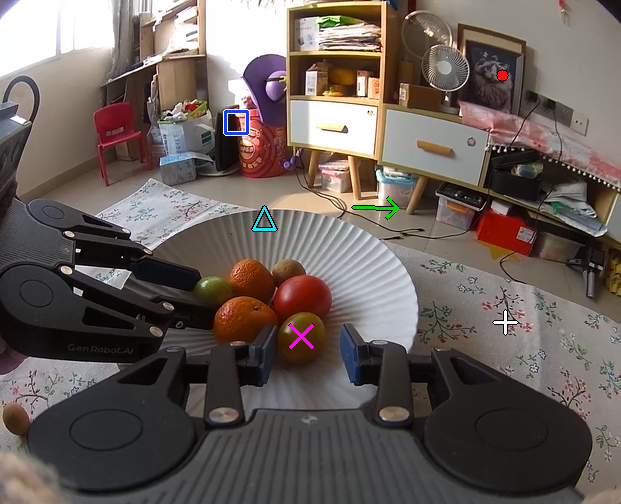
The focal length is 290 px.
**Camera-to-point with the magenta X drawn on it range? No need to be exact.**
approx. 0.16 m

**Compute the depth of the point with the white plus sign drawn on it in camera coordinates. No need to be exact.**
approx. 0.20 m

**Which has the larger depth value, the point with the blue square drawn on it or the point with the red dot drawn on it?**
the point with the blue square drawn on it

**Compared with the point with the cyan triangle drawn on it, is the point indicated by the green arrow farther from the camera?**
yes

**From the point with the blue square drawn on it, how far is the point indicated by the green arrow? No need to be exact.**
approx. 0.83 m

